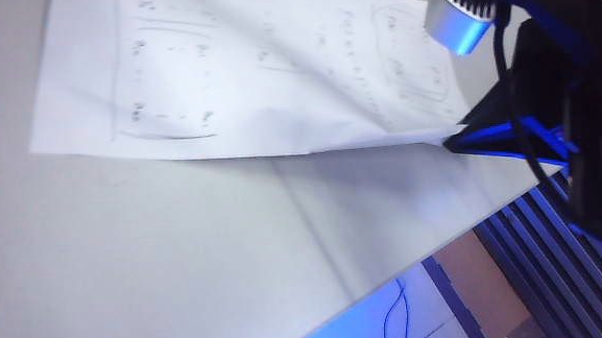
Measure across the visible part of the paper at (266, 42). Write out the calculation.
Physical size ≈ 29.2 cm
Edges: (47, 30), (447, 52)
Apparent size = √((447 − 47)² + (52 − 30)²) = 401 px
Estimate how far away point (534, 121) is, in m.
0.227
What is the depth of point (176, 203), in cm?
24.5
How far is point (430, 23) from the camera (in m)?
0.204
